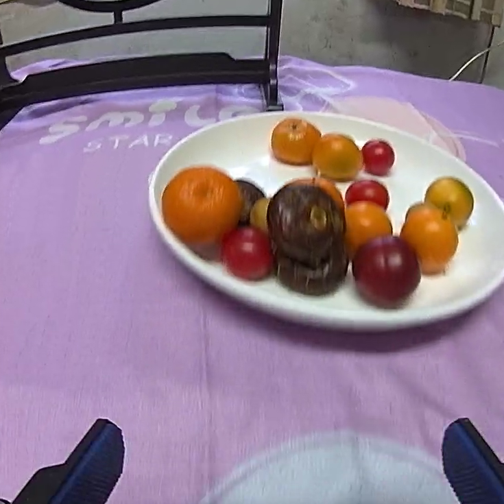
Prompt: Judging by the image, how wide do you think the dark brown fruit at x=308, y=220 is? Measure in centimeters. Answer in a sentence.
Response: The width of the dark brown fruit at x=308, y=220 is 4.2 centimetres.

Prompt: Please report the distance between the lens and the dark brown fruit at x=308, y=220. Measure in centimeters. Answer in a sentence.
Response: The depth at the dark brown fruit at x=308, y=220 is 21.4 centimetres.

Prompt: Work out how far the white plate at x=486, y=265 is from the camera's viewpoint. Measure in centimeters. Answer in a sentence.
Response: Relative to the camera, the white plate at x=486, y=265 sits at a depth of 25.3 centimetres.

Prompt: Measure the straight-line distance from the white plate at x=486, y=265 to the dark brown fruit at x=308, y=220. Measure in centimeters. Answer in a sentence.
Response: Going straight from the white plate at x=486, y=265 to the dark brown fruit at x=308, y=220 covers 12.8 centimetres.

